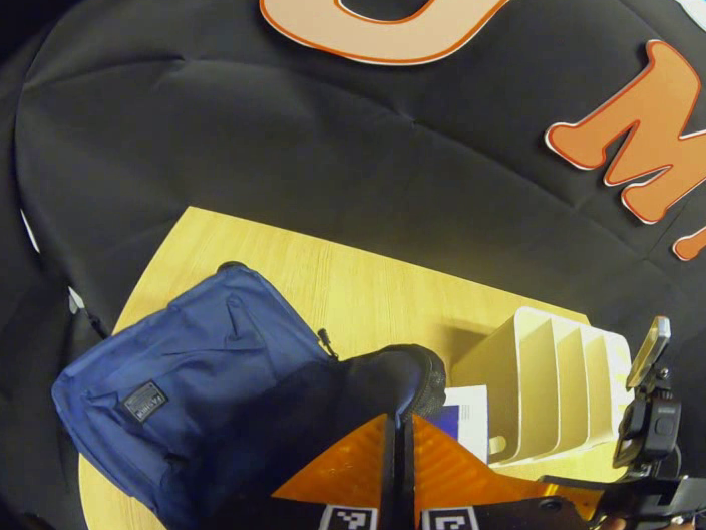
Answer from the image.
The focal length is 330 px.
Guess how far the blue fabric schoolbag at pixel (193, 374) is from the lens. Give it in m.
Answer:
0.28
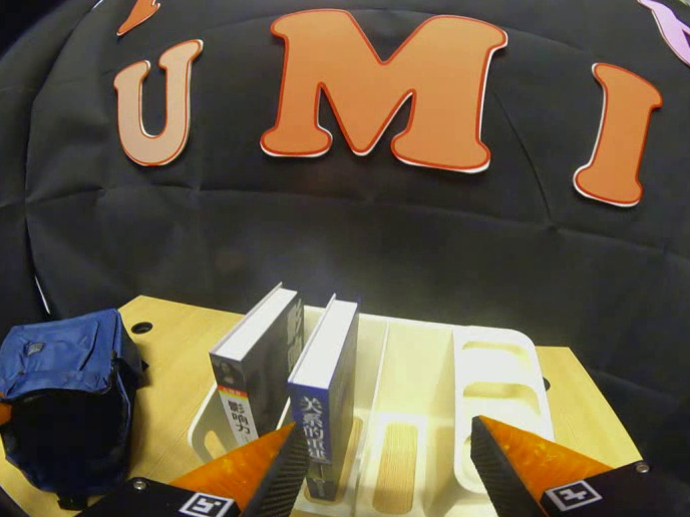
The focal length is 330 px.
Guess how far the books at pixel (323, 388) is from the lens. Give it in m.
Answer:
0.19
